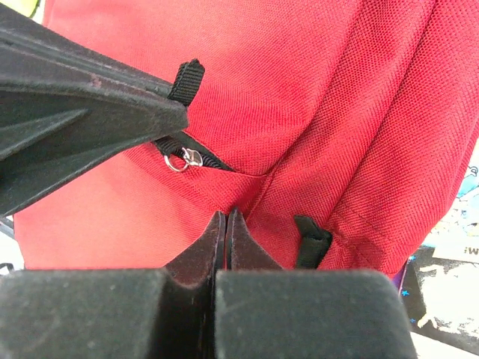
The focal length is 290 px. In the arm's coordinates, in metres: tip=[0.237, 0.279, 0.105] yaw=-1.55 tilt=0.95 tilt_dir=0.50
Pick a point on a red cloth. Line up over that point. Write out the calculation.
Red cloth: pixel (314, 90)
Going straight down, the gripper lands at: (243, 215)
Offset right in the picture: about 0.044 m
Offset up in the picture: about 0.059 m
Picture right, in the arm's axes = (cos(yaw), sin(yaw)) = (cos(-1.55), sin(-1.55)) = (0.021, -1.000)
Picture up, in the arm's axes = (-sin(yaw), cos(yaw)) = (1.000, 0.021)
Move = offset right * picture right + offset up * picture up = 0.044 * (0.021, -1.000) + 0.059 * (1.000, 0.021) = (0.060, -0.043) m
Target = tip + move = (0.237, 0.279) + (0.060, -0.043) = (0.297, 0.236) m
Distance to move = sqrt(0.060^2 + (-0.043)^2) = 0.074 m
Already lined up (within 0.02 m)? 0.074 >= 0.02, so no
